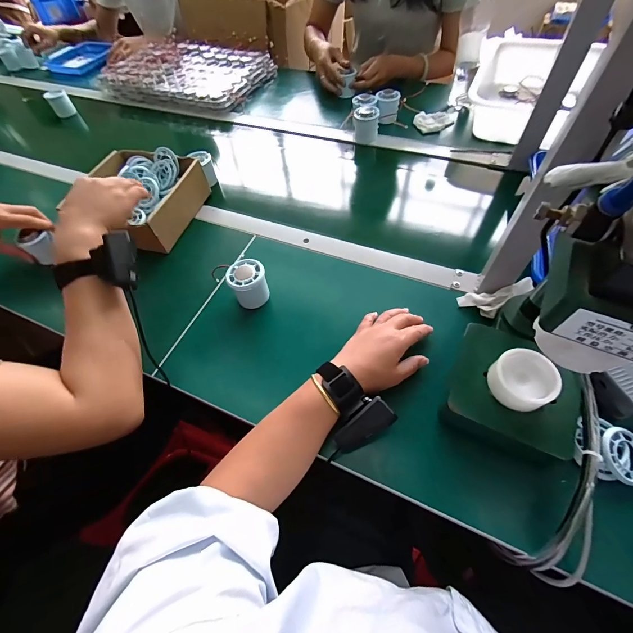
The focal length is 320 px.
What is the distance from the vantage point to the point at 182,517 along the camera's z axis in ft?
0.93

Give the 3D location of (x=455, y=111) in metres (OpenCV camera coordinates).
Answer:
(0.346, -0.511, 0.786)

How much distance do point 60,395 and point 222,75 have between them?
97.0 cm

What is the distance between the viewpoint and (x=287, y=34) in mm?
1045

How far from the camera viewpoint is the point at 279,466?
0.34 metres

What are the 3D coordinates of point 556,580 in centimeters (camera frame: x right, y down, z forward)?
(23.9, 26.3, 31.4)

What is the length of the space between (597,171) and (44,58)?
1847mm

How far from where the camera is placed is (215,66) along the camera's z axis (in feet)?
3.07

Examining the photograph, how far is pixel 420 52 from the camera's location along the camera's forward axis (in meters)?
0.88

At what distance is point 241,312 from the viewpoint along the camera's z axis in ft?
1.65

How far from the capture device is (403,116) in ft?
2.50

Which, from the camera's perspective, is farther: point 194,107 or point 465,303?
point 194,107

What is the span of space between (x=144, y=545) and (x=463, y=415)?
0.33m

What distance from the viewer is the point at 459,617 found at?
0.29 metres

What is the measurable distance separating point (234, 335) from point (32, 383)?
0.773 feet

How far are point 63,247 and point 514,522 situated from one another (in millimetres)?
616

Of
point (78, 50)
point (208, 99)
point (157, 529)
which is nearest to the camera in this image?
point (157, 529)

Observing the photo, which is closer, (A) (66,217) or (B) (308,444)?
(B) (308,444)

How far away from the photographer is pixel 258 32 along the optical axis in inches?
38.75

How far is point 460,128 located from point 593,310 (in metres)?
0.80

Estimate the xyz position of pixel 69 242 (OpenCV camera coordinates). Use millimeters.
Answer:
(-300, -90, 383)

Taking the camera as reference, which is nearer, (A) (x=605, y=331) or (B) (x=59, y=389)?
(A) (x=605, y=331)

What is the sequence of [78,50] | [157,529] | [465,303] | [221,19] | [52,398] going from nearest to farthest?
1. [157,529]
2. [52,398]
3. [465,303]
4. [221,19]
5. [78,50]
